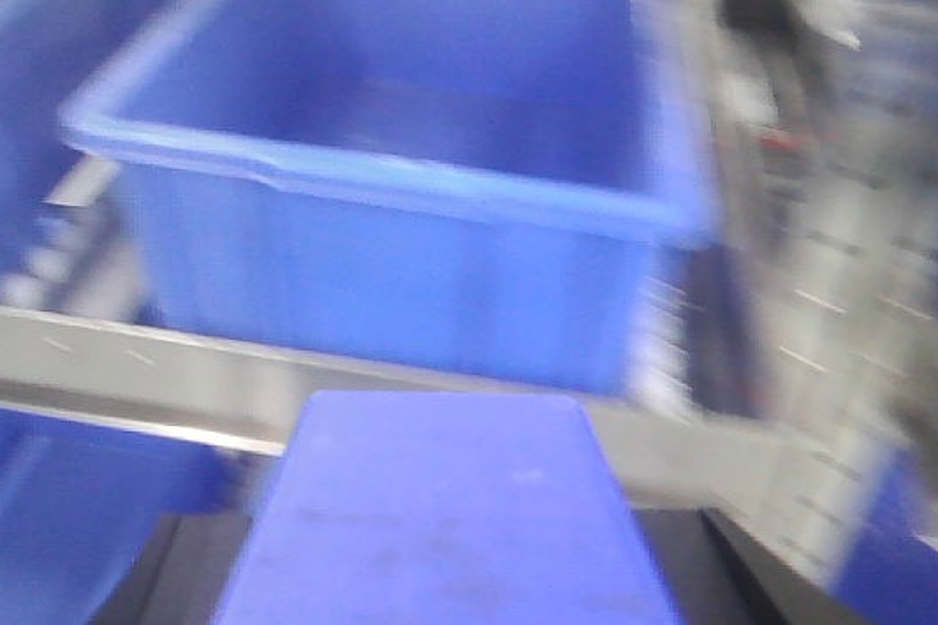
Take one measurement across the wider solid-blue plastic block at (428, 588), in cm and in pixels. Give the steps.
True size ≈ 4.0 cm
Edge pixels: (226, 588), (666, 588)
Size in pixels = 666 - 226 = 440 px
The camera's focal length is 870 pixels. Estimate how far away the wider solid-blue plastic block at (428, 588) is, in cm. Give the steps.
Distance = focal length · true size / size in pixels = 870 · 4.0 / 440 = 7.9 cm
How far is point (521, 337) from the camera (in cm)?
53.5
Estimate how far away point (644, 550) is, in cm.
8.6
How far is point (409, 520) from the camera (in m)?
0.09
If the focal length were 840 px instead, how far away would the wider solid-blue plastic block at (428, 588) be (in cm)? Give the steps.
Distance = focal length · true size / size in pixels = 840 · 4.0 / 440 = 7.6 cm
